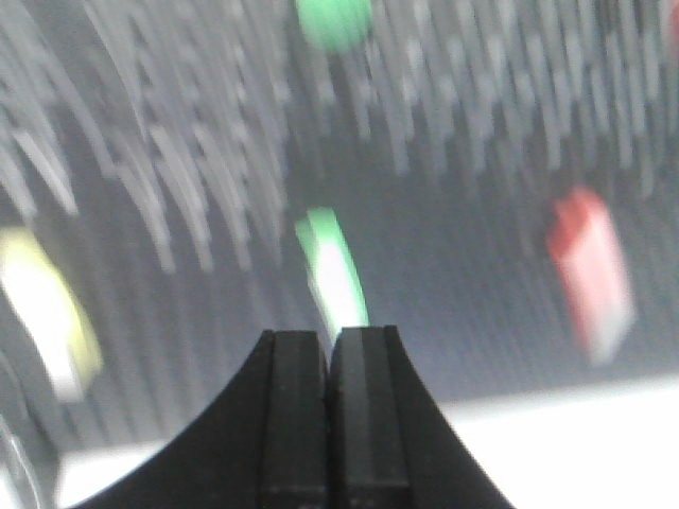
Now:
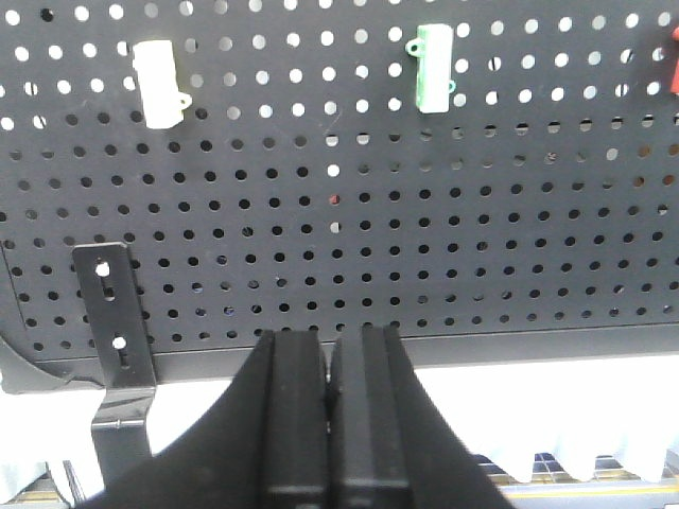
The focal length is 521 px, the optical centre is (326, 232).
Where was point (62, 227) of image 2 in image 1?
out of view
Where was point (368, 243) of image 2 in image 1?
hidden
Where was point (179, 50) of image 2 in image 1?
[41, 235]
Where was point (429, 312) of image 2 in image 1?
hidden
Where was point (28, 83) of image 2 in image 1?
out of view
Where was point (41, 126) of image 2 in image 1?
out of view
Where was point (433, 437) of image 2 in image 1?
on the gripper
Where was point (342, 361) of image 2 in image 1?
on the gripper
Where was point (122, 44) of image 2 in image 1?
out of view
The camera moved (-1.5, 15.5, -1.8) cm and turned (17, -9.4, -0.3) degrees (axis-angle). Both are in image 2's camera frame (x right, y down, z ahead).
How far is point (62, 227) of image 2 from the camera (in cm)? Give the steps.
In image 1: out of view, so can't triangulate
Depth by eye ≈ 27.9 cm
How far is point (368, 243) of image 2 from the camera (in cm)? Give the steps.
In image 1: hidden, so can't triangulate
Depth by eye ≈ 28.7 cm
